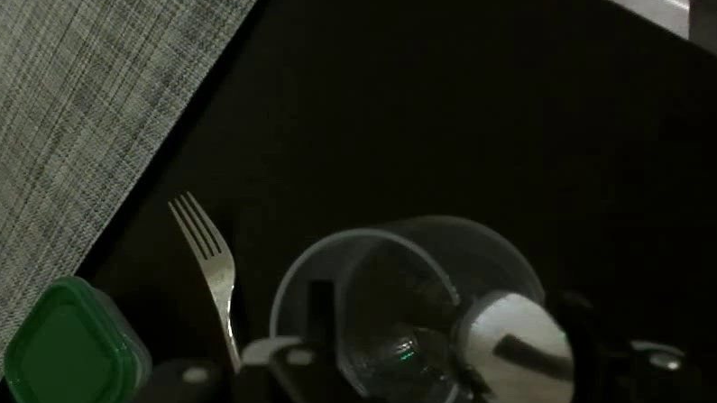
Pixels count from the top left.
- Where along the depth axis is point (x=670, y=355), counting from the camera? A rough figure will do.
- 13 centimetres.
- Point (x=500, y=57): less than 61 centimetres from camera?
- Yes.
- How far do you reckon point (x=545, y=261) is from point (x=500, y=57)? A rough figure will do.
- 10 centimetres.
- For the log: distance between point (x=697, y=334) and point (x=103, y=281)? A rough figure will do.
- 33 centimetres.
